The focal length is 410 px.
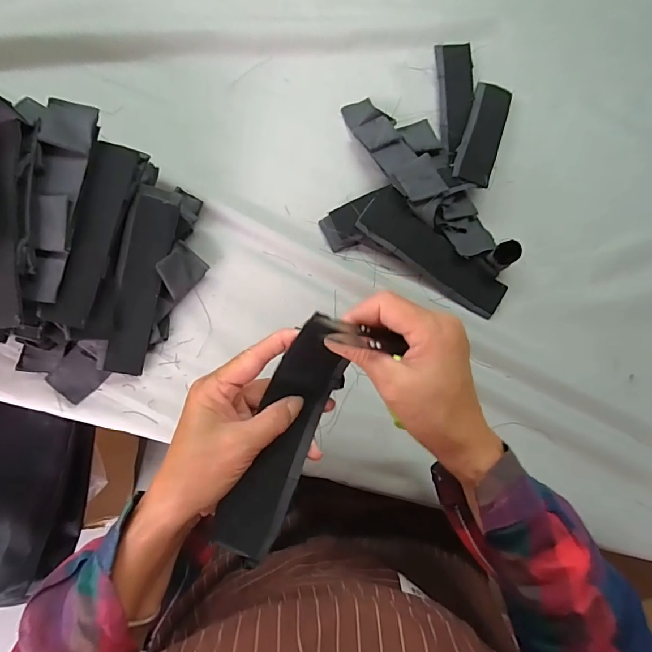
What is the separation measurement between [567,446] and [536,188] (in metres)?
0.309

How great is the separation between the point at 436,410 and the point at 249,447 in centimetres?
11.7

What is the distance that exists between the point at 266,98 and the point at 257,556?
1.801ft

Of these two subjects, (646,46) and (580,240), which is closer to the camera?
(580,240)

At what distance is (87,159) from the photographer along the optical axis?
396 millimetres

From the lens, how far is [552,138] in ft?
1.715

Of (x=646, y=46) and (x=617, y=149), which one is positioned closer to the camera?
(x=617, y=149)

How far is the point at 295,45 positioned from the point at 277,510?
1.945 feet

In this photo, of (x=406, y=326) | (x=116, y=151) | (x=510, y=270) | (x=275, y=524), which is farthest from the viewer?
(x=510, y=270)

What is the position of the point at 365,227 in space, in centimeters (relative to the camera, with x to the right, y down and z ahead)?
(4.5, -11.2, 46.1)

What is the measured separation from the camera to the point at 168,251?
0.438 meters

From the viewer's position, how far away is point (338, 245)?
0.481 m

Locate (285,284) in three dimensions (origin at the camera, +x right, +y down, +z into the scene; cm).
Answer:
(-4.7, -4.8, 47.2)

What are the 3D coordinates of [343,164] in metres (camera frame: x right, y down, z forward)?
(0.023, -0.206, 0.519)

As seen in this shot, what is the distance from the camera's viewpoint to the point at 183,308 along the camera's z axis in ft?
1.500

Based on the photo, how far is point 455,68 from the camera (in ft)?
1.825

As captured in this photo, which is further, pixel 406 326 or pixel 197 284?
pixel 197 284

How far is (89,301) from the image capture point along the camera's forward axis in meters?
0.392

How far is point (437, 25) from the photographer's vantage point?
0.575 metres

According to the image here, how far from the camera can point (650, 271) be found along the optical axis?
1.561 ft

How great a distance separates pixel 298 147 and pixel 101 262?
290 millimetres

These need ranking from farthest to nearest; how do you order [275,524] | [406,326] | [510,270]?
[510,270], [275,524], [406,326]

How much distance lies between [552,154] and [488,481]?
1.495 ft
